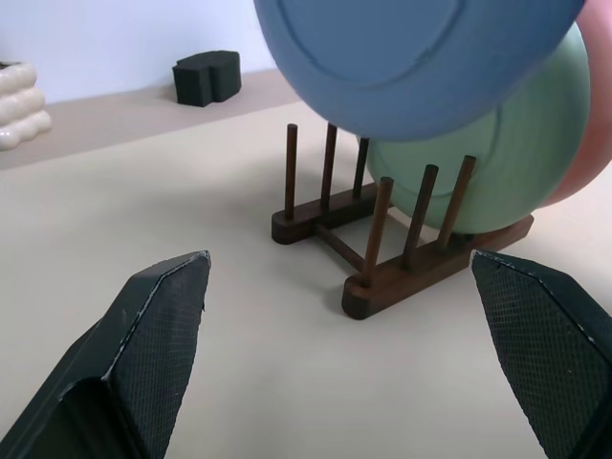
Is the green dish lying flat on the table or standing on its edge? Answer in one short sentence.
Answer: The green dish is standing on its edge.
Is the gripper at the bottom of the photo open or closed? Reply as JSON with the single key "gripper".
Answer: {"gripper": "open"}
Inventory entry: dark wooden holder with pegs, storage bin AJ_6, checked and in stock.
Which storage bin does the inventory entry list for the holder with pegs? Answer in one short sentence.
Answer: The entry lists storage bin AJ_6.
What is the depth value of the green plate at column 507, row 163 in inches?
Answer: 9.5 inches
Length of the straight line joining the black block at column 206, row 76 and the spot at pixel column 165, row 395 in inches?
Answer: 22.8 inches
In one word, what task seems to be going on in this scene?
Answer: Racking
